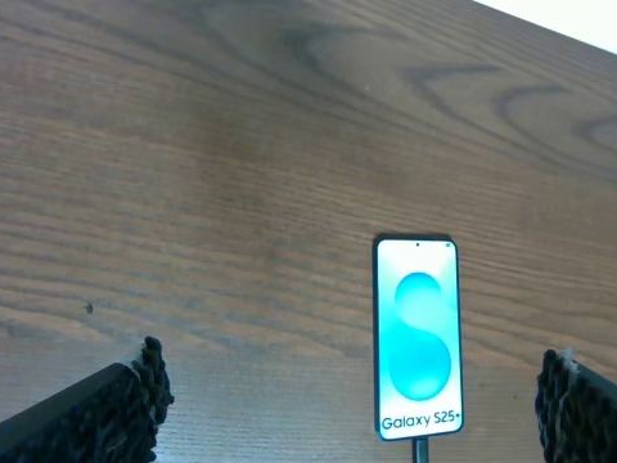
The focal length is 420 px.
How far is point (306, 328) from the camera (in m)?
0.315
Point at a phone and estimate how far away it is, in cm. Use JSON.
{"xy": [418, 333], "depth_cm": 33.6}
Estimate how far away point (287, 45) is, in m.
0.342
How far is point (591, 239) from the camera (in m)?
0.422
